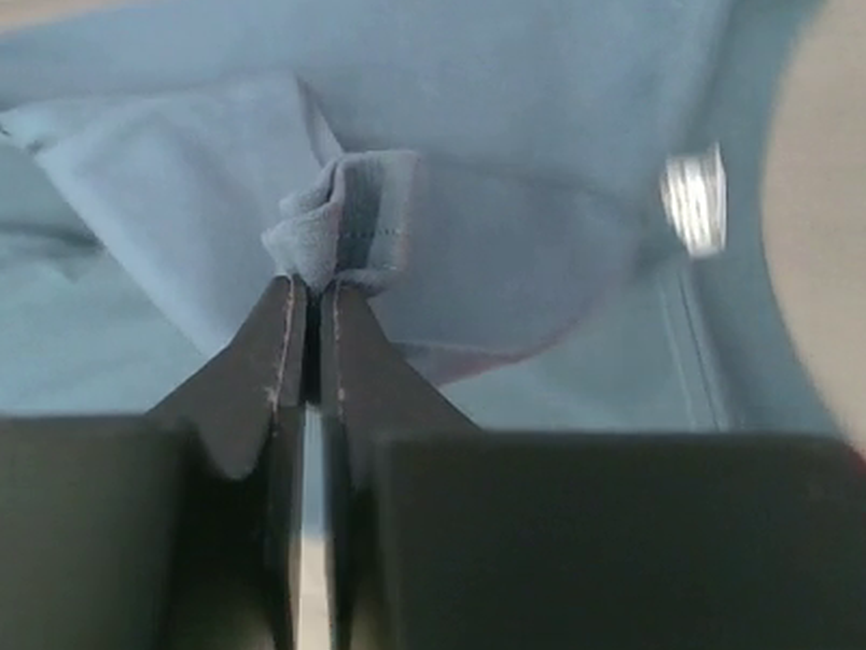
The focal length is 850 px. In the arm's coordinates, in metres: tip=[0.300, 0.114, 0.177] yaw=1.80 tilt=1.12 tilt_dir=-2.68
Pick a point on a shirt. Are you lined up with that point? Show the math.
Shirt: at (500, 95)
Going straight down, the gripper lands at: (529, 335)
Offset right in the picture ≈ -0.006 m
Offset up in the picture ≈ 0.087 m
Picture right, in the arm's axes = (cos(yaw), sin(yaw)) = (cos(1.80), sin(1.80)) = (-0.227, 0.974)
Picture up, in the arm's axes = (-sin(yaw), cos(yaw)) = (-0.974, -0.227)
Move = offset right * picture right + offset up * picture up = -0.006 * (-0.227, 0.974) + 0.087 * (-0.974, -0.227) = (-0.083, -0.026) m
New position = tip + move = (0.300, 0.114) + (-0.083, -0.026) = (0.217, 0.088) m
Length of the move = sqrt((-0.083)^2 + (-0.026)^2) = 0.087 m
Lined up (within 0.02 m)? 0.087 >= 0.02, so no
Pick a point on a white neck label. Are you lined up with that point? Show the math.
White neck label: at (692, 203)
Going straight down, the gripper lands at: (529, 335)
Offset right in the picture ≈ 0.055 m
Offset up in the picture ≈ 0.043 m
Picture right, in the arm's axes = (cos(yaw), sin(yaw)) = (cos(1.80), sin(1.80)) = (-0.227, 0.974)
Picture up, in the arm's axes = (-sin(yaw), cos(yaw)) = (-0.974, -0.227)
Move = offset right * picture right + offset up * picture up = 0.055 * (-0.227, 0.974) + 0.043 * (-0.974, -0.227) = (-0.054, 0.044) m
New position = tip + move = (0.300, 0.114) + (-0.054, 0.044) = (0.246, 0.158) m
Length of the move = sqrt((-0.054)^2 + 0.044^2) = 0.070 m
Lined up (within 0.02 m)? 0.070 >= 0.02, so no
